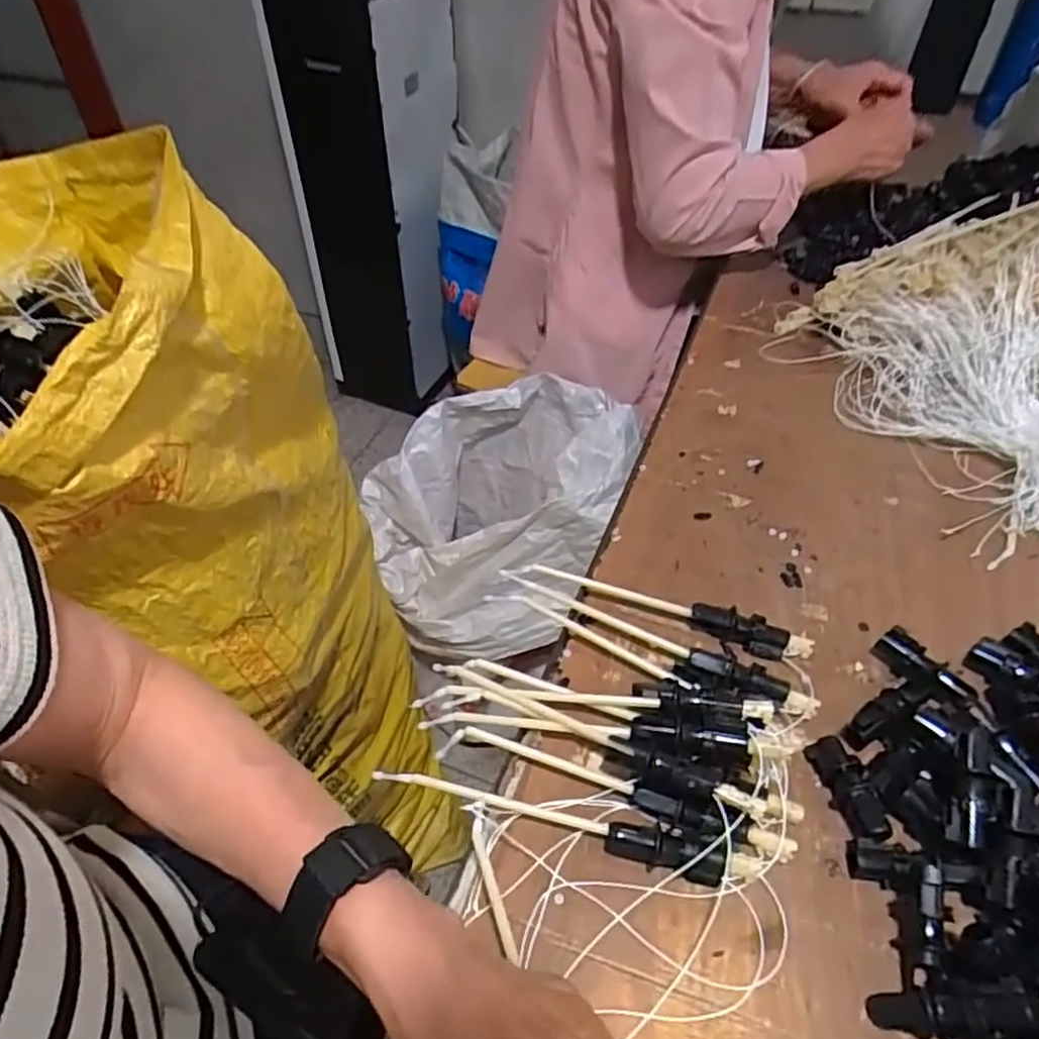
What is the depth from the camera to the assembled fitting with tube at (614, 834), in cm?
41.4
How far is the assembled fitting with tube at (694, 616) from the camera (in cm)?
50.1
